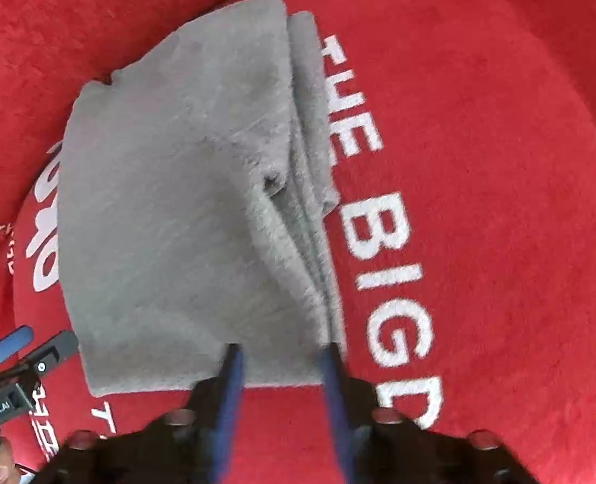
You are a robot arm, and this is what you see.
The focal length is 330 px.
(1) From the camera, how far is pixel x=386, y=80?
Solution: Approximately 0.170 m
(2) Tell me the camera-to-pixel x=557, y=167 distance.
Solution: Approximately 0.129 m
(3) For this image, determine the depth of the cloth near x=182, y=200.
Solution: Approximately 0.183 m
